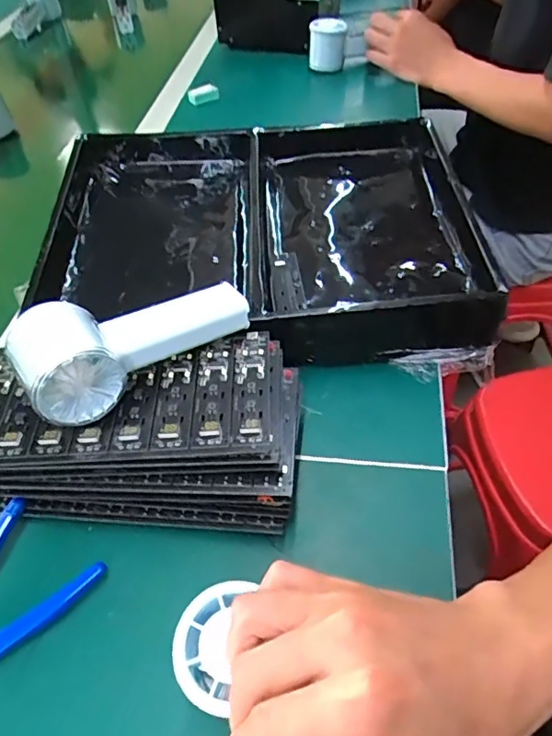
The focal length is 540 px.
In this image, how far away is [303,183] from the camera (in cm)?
58.8

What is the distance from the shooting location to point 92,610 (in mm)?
331

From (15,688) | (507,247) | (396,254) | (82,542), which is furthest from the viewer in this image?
(507,247)

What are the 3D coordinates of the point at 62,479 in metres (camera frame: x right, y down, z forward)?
(-0.136, 0.071, 0.343)

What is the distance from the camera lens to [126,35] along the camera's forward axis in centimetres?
109.9

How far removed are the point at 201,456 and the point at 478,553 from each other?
36.44 inches

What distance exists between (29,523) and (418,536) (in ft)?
0.84

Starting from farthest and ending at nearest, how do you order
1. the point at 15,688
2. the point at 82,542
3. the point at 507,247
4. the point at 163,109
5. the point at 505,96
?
the point at 163,109
the point at 507,247
the point at 505,96
the point at 82,542
the point at 15,688

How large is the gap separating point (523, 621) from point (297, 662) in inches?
4.06

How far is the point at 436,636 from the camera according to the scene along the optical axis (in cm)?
22.0

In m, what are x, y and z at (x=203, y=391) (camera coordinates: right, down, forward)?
(-0.048, 0.015, 0.358)

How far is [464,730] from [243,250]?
0.39 m

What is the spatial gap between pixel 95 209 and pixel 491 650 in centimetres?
49.4

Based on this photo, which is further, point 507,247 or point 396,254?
point 507,247

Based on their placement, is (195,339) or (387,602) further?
(195,339)

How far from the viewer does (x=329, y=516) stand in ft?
1.19

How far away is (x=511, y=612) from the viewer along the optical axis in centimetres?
23.9

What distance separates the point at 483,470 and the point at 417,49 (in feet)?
1.96

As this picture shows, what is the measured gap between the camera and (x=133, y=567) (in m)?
0.34

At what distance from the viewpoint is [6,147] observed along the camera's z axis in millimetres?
820

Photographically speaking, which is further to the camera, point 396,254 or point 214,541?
point 396,254

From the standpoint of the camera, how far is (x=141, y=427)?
0.34 meters

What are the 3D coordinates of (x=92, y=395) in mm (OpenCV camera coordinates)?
(-112, 17, 330)
